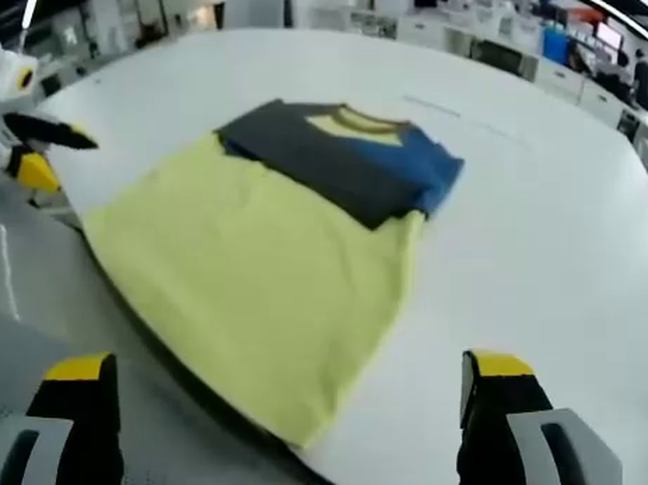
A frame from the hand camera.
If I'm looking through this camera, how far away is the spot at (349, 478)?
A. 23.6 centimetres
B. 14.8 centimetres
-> B. 14.8 centimetres
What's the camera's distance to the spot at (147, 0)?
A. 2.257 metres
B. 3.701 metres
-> B. 3.701 metres
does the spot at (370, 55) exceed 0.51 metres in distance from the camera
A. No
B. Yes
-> B. Yes
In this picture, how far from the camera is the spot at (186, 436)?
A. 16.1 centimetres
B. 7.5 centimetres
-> A. 16.1 centimetres
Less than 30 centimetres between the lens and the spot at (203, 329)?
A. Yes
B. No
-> A. Yes
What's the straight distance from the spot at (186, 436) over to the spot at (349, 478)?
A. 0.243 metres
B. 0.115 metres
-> B. 0.115 metres
